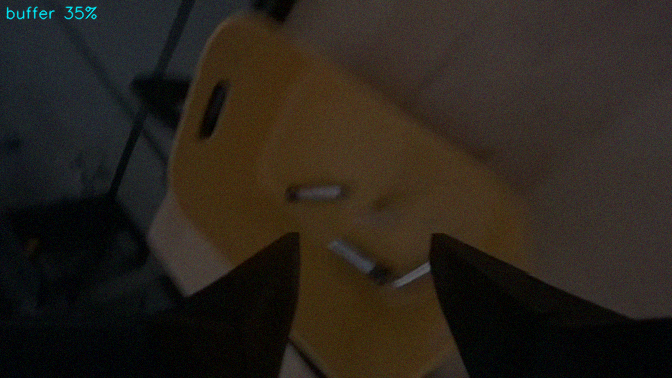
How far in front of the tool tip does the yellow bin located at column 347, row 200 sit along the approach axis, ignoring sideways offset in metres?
0.141

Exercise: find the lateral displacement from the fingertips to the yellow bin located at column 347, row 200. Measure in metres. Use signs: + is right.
-0.005

